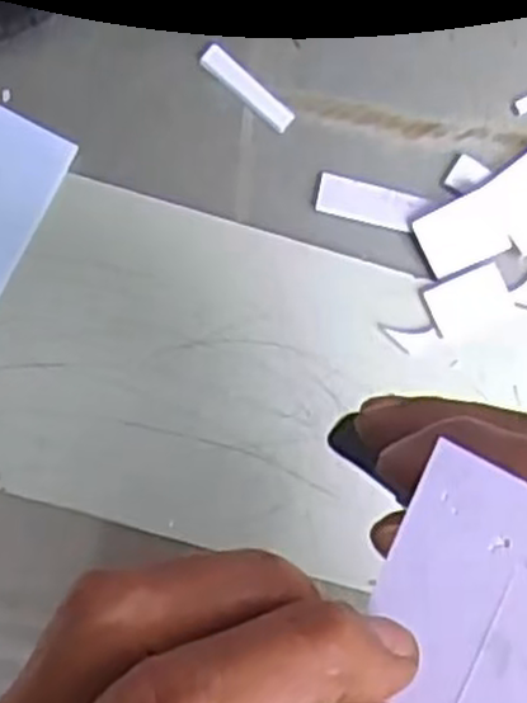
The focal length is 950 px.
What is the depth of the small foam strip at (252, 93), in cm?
42.2
